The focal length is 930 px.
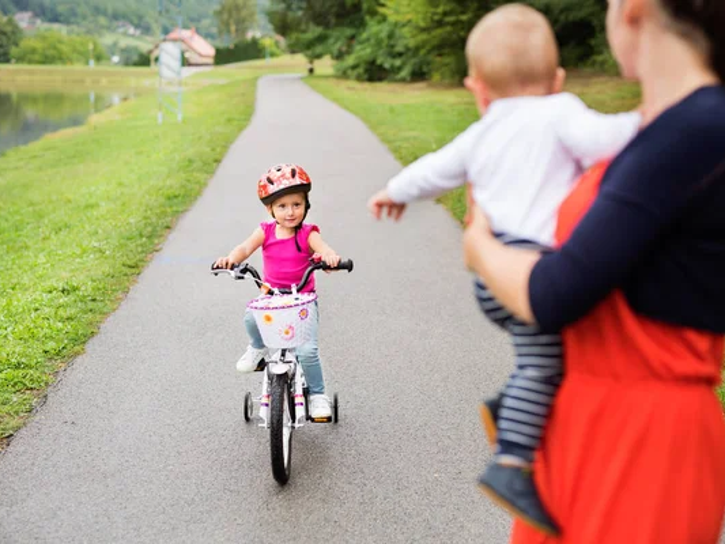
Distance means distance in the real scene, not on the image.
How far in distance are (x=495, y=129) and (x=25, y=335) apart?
5.73 meters

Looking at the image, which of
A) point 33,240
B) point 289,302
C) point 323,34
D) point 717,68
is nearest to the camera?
point 717,68

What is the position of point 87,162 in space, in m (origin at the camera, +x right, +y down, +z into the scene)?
(-6.10, -2.43, 20.61)

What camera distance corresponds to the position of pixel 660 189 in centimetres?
145

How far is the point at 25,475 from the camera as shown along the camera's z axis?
4.65 meters

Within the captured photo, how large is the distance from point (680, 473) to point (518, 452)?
320 mm

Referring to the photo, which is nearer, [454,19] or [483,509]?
[483,509]

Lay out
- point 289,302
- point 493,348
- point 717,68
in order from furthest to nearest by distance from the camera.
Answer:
point 493,348 → point 289,302 → point 717,68

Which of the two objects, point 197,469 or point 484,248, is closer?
point 484,248

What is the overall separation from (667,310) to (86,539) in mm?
3251

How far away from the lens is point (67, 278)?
846 cm

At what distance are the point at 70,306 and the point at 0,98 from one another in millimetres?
50340

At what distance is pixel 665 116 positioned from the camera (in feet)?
4.88

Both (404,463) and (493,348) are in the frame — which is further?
(493,348)

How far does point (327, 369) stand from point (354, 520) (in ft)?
6.66

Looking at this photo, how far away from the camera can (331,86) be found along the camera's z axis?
4192 cm

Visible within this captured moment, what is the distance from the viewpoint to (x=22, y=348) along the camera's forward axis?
252 inches

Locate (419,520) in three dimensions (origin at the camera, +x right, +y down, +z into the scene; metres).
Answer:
(0.26, 1.12, 4.16)

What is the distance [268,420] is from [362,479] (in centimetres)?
55

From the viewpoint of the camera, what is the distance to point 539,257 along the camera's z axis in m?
1.55

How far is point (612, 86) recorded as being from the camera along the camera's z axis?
27586mm

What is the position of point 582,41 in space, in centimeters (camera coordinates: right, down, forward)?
(906, -948, 3795)

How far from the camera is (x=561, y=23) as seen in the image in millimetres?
35085
